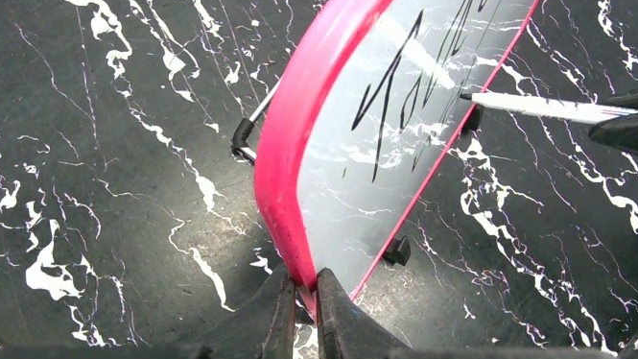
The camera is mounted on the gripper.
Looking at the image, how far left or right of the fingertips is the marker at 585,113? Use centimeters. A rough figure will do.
right 15
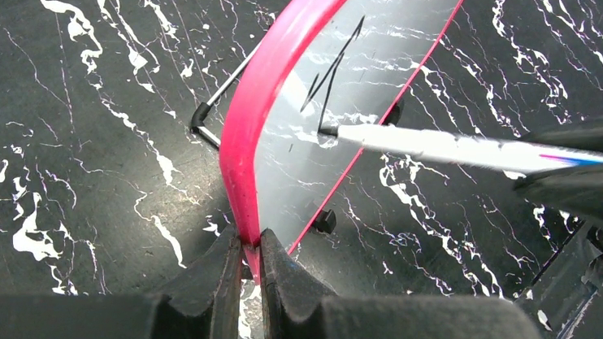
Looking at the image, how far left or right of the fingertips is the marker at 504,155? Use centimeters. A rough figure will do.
right 9
